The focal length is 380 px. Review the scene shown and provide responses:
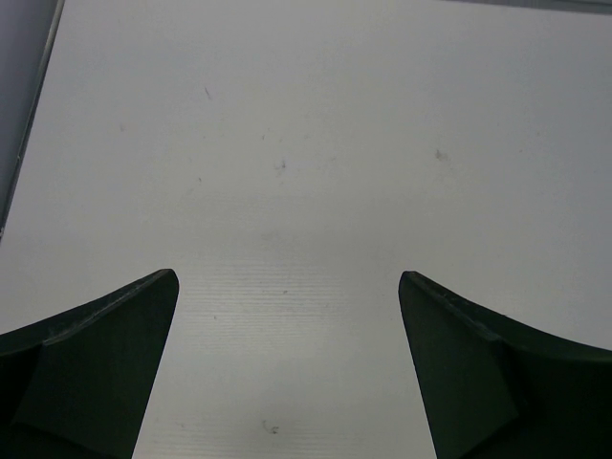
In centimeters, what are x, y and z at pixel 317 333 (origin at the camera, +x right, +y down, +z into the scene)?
(1.6, 9.8, 37.5)

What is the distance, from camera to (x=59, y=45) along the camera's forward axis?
0.461m

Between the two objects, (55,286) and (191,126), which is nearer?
(55,286)

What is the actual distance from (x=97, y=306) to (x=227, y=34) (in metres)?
0.478

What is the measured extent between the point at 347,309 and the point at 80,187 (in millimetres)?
315

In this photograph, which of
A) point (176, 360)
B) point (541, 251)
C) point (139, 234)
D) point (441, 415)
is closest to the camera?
point (441, 415)

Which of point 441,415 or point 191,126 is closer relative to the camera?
point 441,415

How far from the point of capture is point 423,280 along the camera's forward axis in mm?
128

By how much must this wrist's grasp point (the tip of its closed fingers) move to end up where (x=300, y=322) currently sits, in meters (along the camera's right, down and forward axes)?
(0.004, 0.071, 0.228)

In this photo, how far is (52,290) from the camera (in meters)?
0.368

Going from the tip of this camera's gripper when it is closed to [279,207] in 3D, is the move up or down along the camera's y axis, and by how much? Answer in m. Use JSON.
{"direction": "up", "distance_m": 0.048}

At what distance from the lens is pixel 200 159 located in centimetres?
42.5

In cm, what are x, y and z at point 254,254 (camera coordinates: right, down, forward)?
(-5.0, 2.0, 39.5)

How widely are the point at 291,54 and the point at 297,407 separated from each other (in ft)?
1.376

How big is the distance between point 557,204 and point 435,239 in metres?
0.164

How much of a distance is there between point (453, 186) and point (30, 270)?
18.39 inches

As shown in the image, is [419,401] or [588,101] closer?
[419,401]

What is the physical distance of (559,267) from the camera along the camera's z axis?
0.418 metres

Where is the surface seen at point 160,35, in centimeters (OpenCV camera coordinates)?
(-18.3, -25.7, 47.7)

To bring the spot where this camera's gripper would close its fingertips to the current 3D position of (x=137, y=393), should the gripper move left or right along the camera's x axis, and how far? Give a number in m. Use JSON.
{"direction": "left", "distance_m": 0.045}

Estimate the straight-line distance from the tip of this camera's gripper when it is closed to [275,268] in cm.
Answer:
24.5

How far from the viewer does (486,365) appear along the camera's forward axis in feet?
0.267

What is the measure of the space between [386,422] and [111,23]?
0.572m

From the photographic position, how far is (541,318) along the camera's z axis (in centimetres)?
39.7

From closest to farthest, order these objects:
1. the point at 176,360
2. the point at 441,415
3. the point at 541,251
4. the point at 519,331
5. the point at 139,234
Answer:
the point at 519,331 → the point at 441,415 → the point at 176,360 → the point at 139,234 → the point at 541,251

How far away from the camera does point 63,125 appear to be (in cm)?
42.6

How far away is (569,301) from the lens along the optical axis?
406 mm
